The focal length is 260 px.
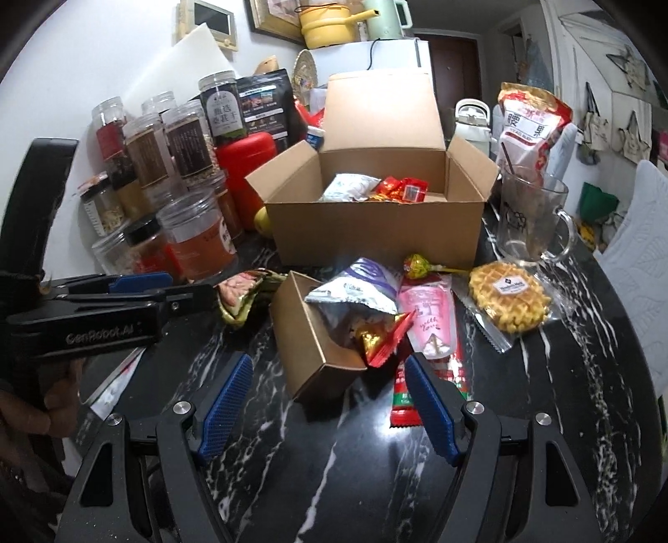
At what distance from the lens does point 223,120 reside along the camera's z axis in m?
0.29

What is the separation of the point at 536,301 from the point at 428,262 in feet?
0.40

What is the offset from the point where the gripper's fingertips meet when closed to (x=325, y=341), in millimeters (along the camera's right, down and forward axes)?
(-3, 0, 36)

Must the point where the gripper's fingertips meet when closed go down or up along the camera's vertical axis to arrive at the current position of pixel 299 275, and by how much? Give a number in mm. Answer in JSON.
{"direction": "up", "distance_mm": 45}

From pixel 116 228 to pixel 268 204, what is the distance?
253mm

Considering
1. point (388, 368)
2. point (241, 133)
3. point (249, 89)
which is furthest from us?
point (249, 89)

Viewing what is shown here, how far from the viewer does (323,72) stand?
0.83 meters

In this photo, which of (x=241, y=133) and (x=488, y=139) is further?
(x=488, y=139)

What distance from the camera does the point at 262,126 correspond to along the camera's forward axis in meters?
0.40

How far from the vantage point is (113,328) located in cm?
8.0

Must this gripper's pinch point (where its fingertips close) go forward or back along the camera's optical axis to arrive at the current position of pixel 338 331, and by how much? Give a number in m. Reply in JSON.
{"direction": "forward", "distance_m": 0.053}

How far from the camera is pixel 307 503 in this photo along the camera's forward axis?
0.400 feet

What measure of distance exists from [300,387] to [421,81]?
588 mm

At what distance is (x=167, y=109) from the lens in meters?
0.26

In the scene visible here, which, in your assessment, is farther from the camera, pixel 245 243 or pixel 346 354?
pixel 245 243

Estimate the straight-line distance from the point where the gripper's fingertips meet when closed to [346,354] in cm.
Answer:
3.8

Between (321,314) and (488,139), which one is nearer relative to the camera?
(321,314)

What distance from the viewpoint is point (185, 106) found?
0.760ft

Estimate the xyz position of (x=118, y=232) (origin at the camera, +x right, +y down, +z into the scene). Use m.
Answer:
(-0.305, -0.076, 0.275)

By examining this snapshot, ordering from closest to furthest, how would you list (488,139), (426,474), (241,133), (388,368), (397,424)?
(426,474)
(397,424)
(388,368)
(241,133)
(488,139)

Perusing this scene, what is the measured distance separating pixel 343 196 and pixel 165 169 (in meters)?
0.27

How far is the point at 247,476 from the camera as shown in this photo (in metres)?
0.14

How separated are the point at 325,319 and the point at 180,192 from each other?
292 mm

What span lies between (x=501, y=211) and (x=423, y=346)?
216 millimetres

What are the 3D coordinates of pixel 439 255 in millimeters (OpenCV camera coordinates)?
(117, -31, 254)

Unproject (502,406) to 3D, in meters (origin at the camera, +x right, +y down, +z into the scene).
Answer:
(0.131, 0.092, 0.147)

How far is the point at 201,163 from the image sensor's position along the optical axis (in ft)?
0.94
